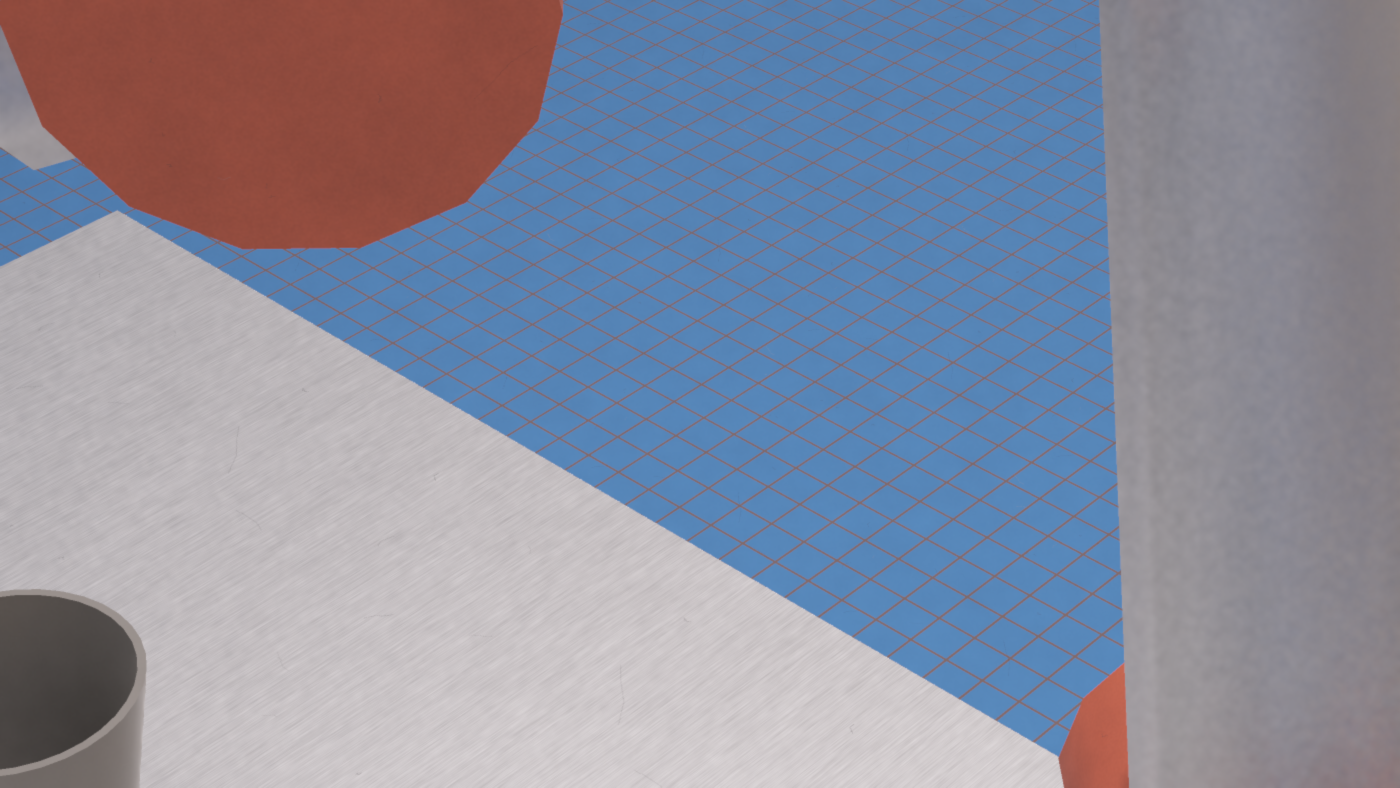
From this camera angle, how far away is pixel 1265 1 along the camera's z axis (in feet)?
1.795

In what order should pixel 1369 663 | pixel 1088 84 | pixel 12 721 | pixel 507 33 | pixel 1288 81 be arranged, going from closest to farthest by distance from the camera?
pixel 507 33, pixel 1288 81, pixel 1369 663, pixel 12 721, pixel 1088 84

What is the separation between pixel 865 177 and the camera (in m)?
3.092

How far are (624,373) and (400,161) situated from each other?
2248mm

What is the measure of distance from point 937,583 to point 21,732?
63.88 inches

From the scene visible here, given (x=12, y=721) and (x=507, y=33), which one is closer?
(x=507, y=33)

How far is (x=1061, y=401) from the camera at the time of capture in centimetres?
274.6

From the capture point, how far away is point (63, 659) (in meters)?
0.946

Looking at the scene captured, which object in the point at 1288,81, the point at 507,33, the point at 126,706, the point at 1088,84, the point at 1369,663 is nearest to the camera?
the point at 507,33

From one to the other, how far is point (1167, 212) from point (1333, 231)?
3.5cm

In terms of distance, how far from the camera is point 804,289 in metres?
2.909

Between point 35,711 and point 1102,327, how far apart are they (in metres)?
2.008

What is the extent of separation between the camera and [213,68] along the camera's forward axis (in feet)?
1.720

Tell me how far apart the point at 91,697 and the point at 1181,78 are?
516 mm

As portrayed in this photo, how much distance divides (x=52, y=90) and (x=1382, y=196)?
0.267 metres

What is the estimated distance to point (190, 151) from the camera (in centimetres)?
53.4

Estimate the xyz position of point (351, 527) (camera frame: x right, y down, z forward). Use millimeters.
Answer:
(-138, 53, 1102)

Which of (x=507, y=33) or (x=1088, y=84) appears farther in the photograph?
(x=1088, y=84)

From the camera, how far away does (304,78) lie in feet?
1.726

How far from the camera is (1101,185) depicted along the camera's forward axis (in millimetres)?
3078

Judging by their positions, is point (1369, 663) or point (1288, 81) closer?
point (1288, 81)

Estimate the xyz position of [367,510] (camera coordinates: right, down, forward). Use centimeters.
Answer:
(-13.2, 4.6, 111.1)

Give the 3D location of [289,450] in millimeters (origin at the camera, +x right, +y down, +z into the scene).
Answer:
(-168, 23, 1144)
